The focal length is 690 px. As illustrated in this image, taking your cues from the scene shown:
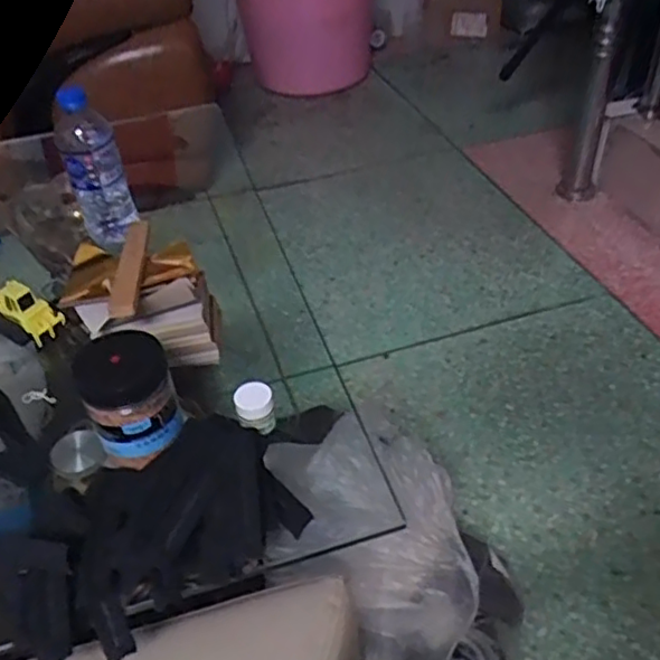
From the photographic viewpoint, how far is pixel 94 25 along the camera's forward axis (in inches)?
60.10

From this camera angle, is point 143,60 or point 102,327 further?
point 143,60

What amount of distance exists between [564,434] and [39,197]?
1007mm

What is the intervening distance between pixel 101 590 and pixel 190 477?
106 millimetres

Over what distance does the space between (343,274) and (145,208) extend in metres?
0.699

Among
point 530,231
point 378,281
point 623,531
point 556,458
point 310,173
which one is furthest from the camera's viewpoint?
point 310,173

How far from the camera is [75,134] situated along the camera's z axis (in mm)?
831

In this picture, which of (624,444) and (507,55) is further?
(507,55)

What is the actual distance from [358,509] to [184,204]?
141.9 cm

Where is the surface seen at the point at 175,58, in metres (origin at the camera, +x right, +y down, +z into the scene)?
(-0.372, -0.652, 1.653)

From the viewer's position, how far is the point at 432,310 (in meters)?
1.559

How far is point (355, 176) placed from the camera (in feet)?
6.800

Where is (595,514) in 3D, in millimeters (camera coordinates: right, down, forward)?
(419, 290, 1084)

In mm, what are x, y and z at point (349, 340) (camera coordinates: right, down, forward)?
(41, 22, 1452)

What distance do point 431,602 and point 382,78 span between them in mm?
2377

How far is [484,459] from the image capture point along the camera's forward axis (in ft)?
3.894

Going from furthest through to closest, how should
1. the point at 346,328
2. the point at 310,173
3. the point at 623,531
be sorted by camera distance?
the point at 310,173
the point at 346,328
the point at 623,531

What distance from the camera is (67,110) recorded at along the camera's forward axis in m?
0.822

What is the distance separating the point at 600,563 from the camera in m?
1.010

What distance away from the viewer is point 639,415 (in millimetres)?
1254

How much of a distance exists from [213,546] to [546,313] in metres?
1.175

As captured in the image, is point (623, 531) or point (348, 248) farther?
point (348, 248)

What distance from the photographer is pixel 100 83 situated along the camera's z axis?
164.9 cm
